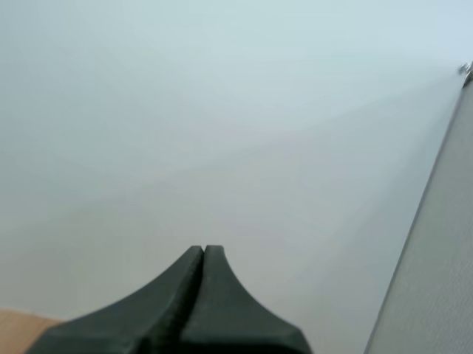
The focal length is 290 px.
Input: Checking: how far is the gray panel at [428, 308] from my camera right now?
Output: 19.2 inches
